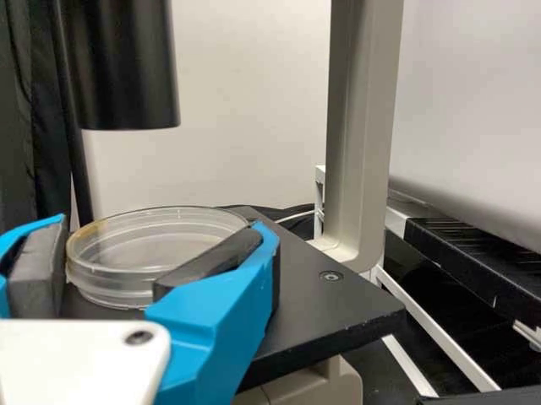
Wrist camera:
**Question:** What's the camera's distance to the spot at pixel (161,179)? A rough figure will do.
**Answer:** Approximately 96cm.

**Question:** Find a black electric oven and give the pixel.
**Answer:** I can't tell, because I don't see any black electric oven.

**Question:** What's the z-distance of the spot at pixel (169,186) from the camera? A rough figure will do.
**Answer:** Approximately 97cm.

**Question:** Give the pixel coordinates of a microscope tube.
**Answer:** (128,68)

